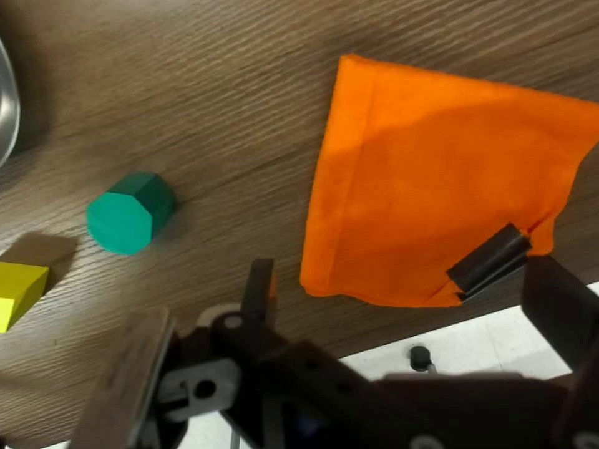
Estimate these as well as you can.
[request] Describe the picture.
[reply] A black gripper is over a wood-grain surface with an orange cloth, a green six-sided block, a yellow block and part of a shiny metal object.
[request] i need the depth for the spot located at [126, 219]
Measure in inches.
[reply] 10.5 inches or so.
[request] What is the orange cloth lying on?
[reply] The orange cloth is lying on a brown wood-grain surface.
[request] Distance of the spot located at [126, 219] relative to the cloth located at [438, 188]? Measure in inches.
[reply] I'd say 7.5 inches.
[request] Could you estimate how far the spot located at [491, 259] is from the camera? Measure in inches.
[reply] About 11.9 inches.
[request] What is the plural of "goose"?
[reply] Geese
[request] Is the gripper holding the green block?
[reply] No, it isn't.
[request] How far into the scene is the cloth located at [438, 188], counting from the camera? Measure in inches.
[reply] It's 11.4 inches away.
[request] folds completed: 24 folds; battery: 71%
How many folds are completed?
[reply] 24 folds
